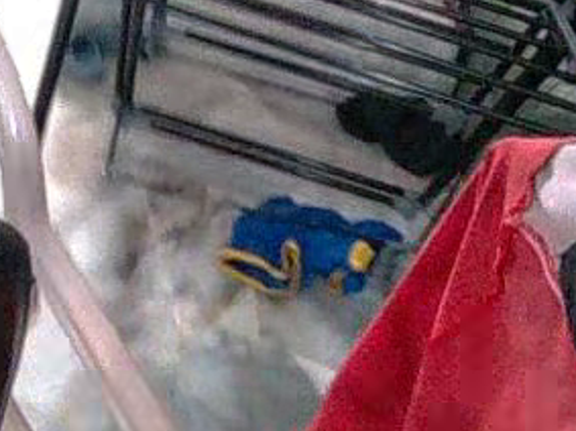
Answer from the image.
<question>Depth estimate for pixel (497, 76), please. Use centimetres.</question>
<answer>109.5cm</answer>
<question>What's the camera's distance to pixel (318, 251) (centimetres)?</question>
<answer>118.1cm</answer>
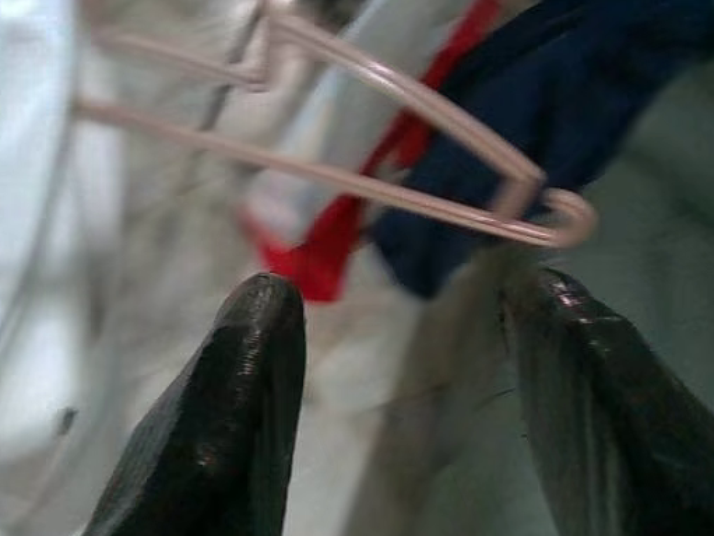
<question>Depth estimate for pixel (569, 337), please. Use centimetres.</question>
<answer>7.6cm</answer>
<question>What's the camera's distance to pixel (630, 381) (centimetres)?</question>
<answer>6.6cm</answer>
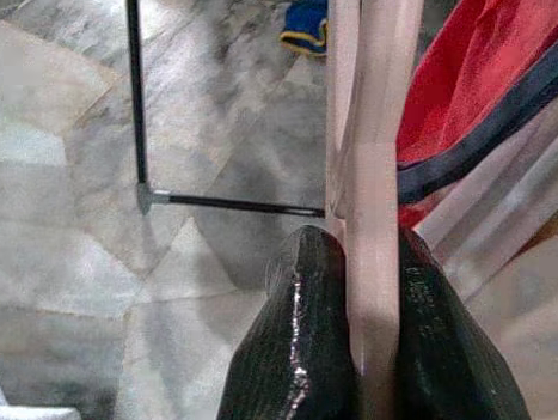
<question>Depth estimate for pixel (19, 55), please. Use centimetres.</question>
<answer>98.2cm</answer>
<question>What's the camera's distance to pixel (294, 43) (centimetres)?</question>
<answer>106.9cm</answer>
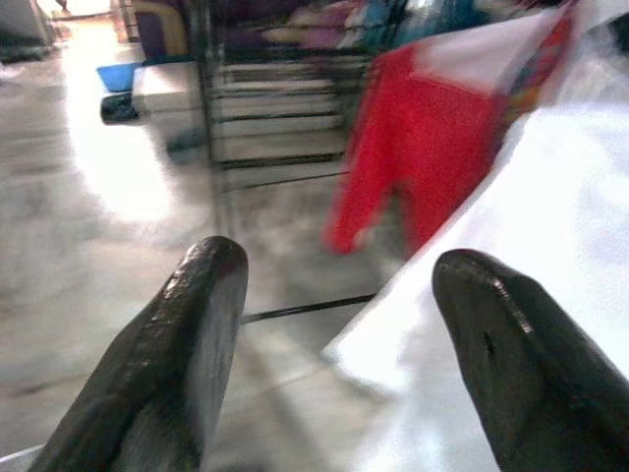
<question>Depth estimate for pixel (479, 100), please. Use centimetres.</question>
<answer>44.6cm</answer>
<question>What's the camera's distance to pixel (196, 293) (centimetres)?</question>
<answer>7.0cm</answer>
